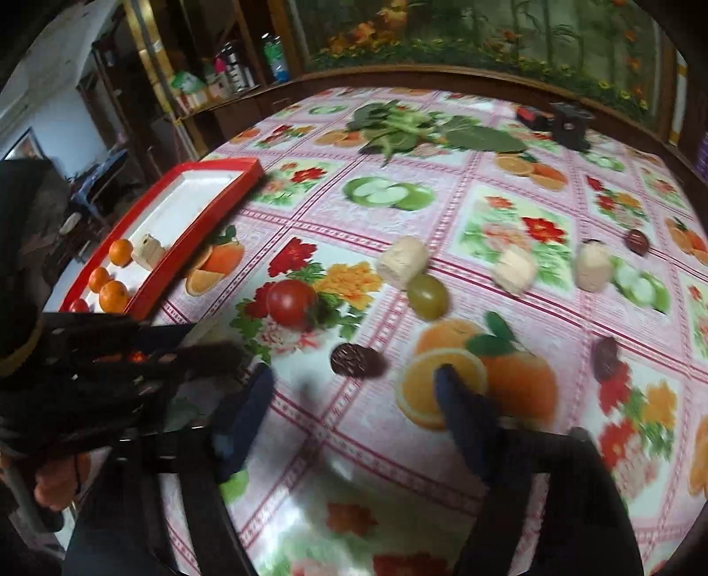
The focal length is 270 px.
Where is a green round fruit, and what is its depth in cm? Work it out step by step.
Pixel: (429, 298)
Opposite edges: (413, 278), (442, 315)
Size in pixels = sqrt((442 - 413)**2 + (315 - 278)**2) = 47 px
Real size ~ 2.5 cm
Distance = focal length * real size / size in pixels = 270 * 2.5 / 47 = 14.4 cm
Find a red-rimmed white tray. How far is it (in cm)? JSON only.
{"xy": [195, 195], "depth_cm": 30.9}
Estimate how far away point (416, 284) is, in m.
0.144
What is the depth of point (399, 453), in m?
0.112
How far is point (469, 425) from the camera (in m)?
0.078
